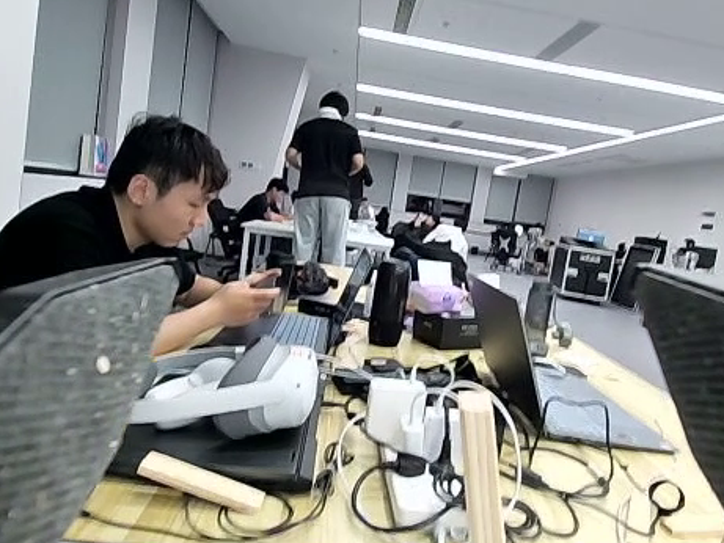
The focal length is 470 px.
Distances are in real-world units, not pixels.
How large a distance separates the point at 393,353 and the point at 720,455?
109.9cm

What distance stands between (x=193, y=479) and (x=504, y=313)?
0.565m

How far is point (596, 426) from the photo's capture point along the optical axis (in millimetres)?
818

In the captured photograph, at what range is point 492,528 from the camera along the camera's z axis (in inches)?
10.49

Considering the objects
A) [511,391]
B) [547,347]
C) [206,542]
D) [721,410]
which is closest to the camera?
[721,410]

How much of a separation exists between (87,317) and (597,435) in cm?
88.1

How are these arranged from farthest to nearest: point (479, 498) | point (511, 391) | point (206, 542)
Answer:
point (511, 391) > point (206, 542) > point (479, 498)

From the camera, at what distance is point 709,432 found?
0.063m

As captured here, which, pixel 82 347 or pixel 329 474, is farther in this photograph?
pixel 329 474

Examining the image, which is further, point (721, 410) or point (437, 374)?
point (437, 374)

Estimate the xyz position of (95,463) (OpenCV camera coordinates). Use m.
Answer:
(-0.037, 0.027, 0.071)

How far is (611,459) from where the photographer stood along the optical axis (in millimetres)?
725

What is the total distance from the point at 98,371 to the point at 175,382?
26.07 inches

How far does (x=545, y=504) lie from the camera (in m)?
0.588

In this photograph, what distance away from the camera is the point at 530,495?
23.81 inches

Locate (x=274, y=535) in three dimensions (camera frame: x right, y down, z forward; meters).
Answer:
(-0.086, 0.264, 0.491)

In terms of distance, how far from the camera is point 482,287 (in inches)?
38.34

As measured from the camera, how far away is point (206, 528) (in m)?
0.493

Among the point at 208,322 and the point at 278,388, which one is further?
the point at 208,322

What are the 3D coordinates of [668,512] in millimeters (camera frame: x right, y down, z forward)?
(393, 310, 583)

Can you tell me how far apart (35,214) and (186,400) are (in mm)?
594

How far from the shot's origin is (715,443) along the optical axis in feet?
0.203
